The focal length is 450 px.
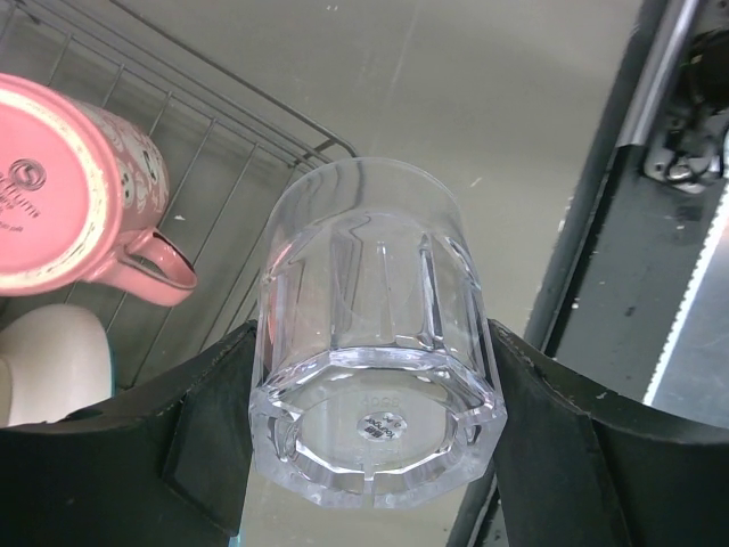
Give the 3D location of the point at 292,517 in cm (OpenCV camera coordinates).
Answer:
(-6.7, 20.9, 37.9)

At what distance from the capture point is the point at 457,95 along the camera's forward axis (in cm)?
34.1

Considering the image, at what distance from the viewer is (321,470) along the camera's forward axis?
0.12 meters

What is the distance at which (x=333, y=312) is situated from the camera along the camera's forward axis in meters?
0.12

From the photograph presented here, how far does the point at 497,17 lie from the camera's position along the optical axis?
33.7cm

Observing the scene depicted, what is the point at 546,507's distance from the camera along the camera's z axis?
87mm

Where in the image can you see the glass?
[376,342]

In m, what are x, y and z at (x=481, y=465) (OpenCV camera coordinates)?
(0.029, 0.051, 0.118)

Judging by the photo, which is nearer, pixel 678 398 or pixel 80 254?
pixel 80 254

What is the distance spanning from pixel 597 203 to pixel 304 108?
26.7 centimetres

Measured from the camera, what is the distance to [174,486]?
8.3cm

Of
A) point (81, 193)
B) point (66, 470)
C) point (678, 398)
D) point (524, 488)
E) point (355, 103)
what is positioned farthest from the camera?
point (678, 398)

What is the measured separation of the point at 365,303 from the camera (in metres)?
0.12

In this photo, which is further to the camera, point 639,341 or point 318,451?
point 639,341

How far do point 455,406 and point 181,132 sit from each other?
0.27 metres

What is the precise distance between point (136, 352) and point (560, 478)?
316 mm

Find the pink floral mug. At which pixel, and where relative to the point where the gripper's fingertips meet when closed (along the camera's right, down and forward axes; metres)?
[68, 194], offset (-0.118, -0.050, 0.021)

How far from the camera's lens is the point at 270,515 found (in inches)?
14.70

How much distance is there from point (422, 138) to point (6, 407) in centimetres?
29.6
